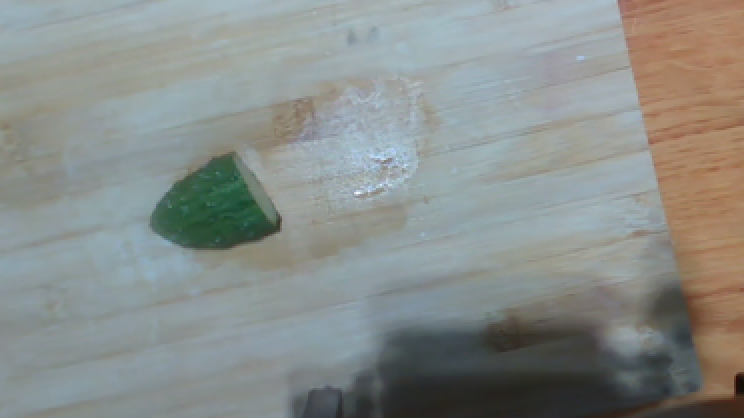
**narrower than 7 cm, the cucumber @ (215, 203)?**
yes

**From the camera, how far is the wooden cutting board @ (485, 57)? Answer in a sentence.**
The scene depth at the wooden cutting board @ (485, 57) is 40.8 cm.

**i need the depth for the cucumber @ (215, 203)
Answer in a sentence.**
The range from the camera to the cucumber @ (215, 203) is 37.4 cm.

